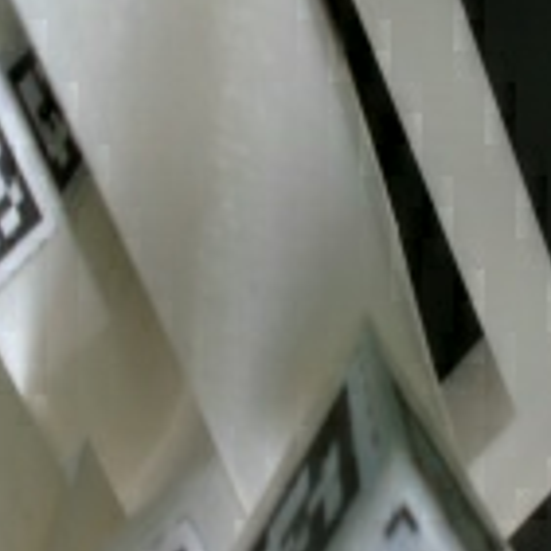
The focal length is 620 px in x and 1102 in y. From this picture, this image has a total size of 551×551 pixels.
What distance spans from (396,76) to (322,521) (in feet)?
0.32

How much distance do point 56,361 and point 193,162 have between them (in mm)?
103

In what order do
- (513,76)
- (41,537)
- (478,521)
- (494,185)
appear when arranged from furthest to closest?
(513,76) → (494,185) → (41,537) → (478,521)

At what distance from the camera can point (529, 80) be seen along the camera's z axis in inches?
6.99

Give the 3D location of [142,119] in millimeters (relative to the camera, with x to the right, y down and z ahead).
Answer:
(-17, -11, 82)

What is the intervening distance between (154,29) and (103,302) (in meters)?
0.10

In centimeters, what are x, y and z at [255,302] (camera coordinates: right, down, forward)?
(-0.3, 0.2, 8.8)

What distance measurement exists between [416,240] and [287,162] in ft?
0.38

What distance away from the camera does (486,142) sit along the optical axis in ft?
0.50

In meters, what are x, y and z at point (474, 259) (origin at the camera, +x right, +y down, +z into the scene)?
(0.053, -0.002, 0.160)

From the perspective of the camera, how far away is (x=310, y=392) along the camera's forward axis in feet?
0.30

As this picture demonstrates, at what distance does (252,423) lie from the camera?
9.2 cm

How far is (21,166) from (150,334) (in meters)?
0.04

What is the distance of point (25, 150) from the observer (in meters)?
0.16

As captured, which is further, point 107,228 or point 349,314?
point 107,228

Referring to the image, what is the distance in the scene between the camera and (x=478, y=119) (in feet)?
0.50

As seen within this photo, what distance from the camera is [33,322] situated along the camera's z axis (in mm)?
170

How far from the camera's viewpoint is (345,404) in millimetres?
78

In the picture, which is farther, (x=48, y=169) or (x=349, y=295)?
(x=48, y=169)

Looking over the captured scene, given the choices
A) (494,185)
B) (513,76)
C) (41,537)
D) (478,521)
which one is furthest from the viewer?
(513,76)

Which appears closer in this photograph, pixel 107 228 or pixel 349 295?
pixel 349 295

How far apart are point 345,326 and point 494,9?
0.11 m

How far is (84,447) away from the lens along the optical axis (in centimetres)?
13.5
